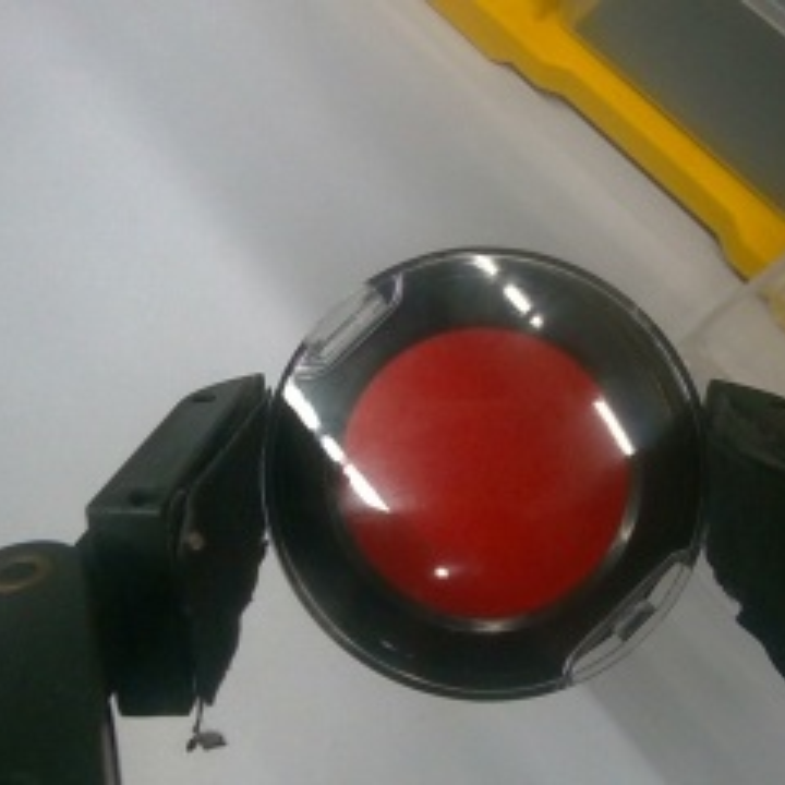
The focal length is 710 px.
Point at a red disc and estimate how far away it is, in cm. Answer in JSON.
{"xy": [482, 453], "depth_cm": 8.2}
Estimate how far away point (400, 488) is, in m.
0.083
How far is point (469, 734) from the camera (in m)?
0.217
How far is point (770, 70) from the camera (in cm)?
19.2
